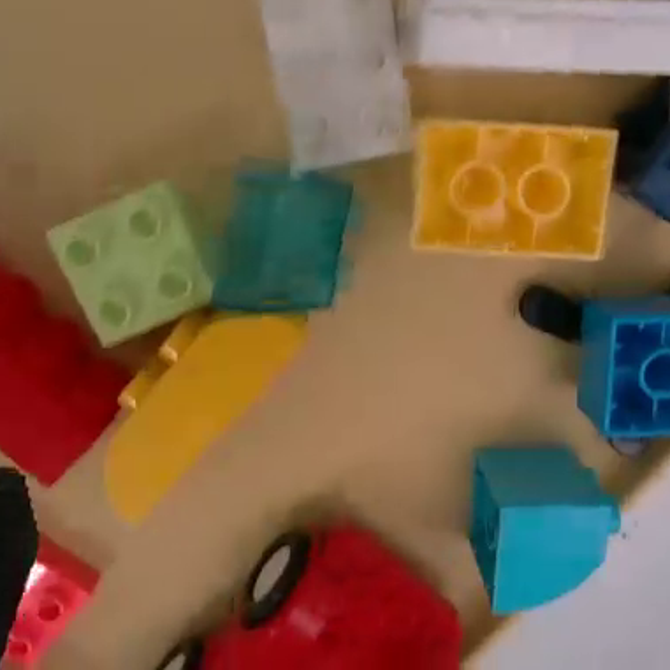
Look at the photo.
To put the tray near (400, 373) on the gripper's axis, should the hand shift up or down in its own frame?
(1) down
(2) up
1
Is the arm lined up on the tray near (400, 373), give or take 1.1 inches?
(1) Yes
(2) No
2
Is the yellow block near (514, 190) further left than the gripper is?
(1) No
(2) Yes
1
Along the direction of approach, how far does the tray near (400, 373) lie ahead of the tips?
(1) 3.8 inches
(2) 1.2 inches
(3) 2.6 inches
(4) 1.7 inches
1
